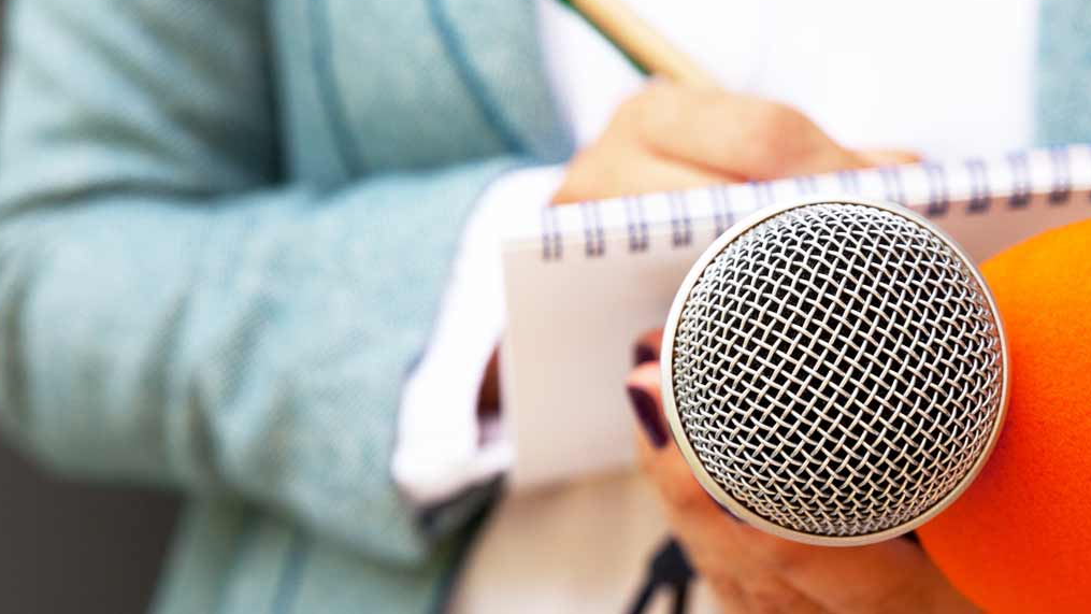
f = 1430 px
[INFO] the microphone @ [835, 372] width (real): 5.4 cm
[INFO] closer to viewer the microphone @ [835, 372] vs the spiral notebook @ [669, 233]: The microphone
